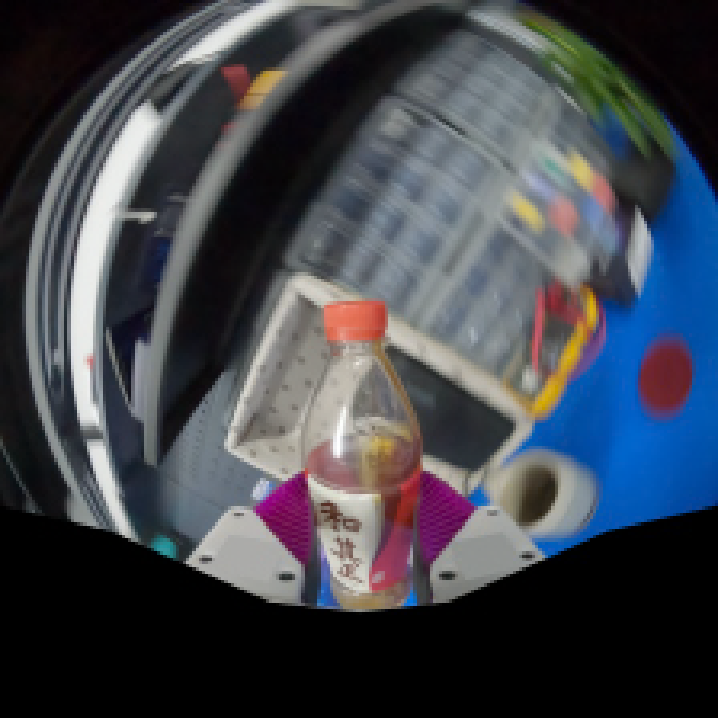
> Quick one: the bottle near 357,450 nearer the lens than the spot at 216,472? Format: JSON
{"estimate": true}
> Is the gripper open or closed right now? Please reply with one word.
Closed
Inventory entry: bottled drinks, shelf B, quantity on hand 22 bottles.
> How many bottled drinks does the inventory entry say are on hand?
The entry lists 22 bottles on hand.
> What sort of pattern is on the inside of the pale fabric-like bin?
Small scattered dark marks
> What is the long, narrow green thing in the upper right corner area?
Leaves of a plant
